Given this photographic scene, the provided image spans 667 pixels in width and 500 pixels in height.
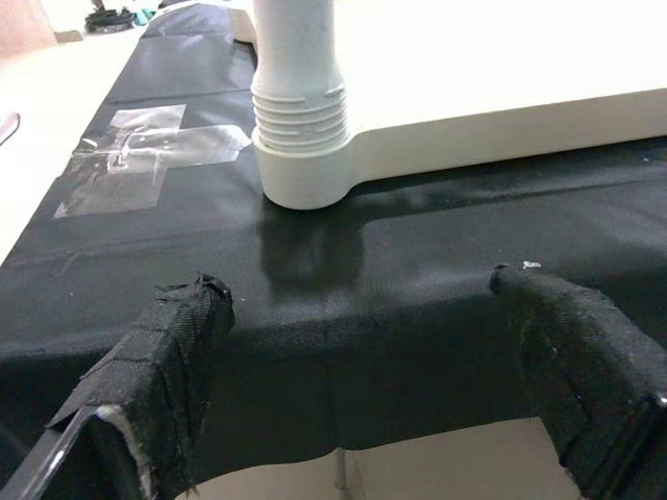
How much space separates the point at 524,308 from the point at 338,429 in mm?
156

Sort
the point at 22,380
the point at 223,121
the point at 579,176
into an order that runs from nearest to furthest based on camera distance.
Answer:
the point at 22,380 → the point at 579,176 → the point at 223,121

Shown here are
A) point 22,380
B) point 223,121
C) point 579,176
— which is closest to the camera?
point 22,380

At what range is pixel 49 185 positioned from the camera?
29.4cm

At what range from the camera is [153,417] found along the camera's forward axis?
0.221 ft

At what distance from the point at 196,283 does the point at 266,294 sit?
113 millimetres

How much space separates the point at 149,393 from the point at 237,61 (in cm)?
46.6

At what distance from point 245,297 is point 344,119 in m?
0.11

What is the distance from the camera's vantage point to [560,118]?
0.25m

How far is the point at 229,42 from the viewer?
51.4cm

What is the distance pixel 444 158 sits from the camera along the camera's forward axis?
0.26 metres

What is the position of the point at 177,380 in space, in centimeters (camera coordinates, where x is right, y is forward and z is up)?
(-2.7, 7.3, -2.2)

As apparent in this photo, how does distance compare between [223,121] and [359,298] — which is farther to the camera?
[223,121]

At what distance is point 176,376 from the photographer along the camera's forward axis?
7.3cm

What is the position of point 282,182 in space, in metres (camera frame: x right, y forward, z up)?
(-0.030, 0.245, 0.041)

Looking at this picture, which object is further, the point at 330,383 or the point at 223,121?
the point at 223,121

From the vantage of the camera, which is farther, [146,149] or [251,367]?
[146,149]

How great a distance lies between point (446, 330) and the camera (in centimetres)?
19.6

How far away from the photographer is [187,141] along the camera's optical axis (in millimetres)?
331

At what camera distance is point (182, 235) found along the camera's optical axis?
0.802 feet

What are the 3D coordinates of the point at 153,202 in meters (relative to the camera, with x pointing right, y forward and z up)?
(-0.115, 0.272, 0.033)

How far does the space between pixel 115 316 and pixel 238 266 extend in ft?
0.20

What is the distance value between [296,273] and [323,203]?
0.05 meters
